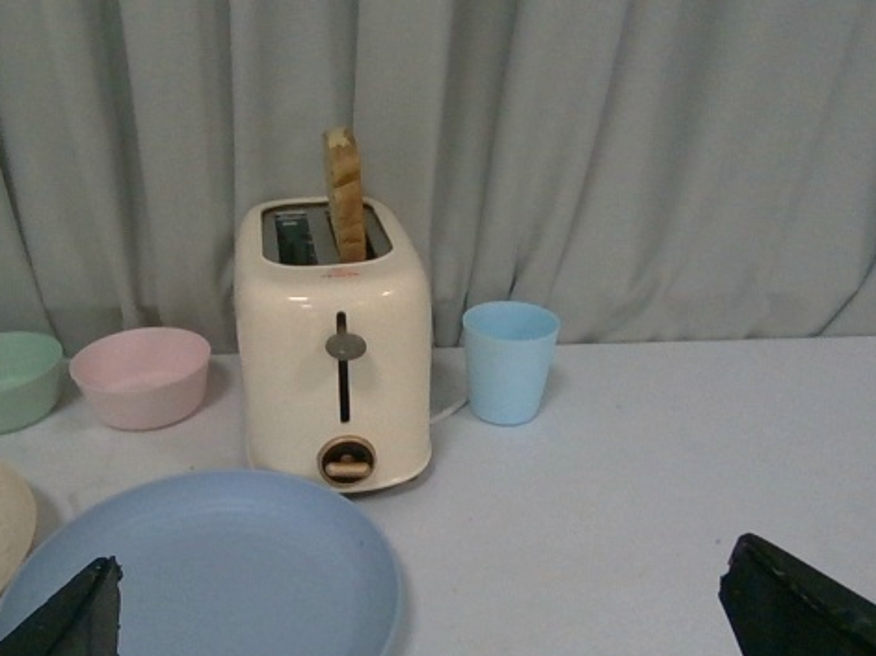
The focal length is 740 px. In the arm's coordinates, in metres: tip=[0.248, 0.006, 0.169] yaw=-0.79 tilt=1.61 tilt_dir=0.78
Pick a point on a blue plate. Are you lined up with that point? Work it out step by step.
Blue plate: at (211, 617)
Going straight down, the gripper lands: below the image
Offset right in the image ≈ -0.087 m
Offset up in the image ≈ 0.242 m
Image right, in the arm's axes = (cos(yaw), sin(yaw)) = (cos(-0.79), sin(-0.79)) = (0.704, -0.710)
Image up, in the arm's axes = (-sin(yaw), cos(yaw)) = (0.710, 0.704)
Move = offset right × image right + offset up × image up = -0.087 × (0.704, -0.710) + 0.242 × (0.710, 0.704) = (0.111, 0.232) m
Target = tip + move = (0.248, 0.006) + (0.111, 0.232) = (0.359, 0.238) m
Distance to move = √(0.111² + 0.232²) = 0.257 m
Lined up (within 0.02 m)? 0.257 ≥ 0.02, so no
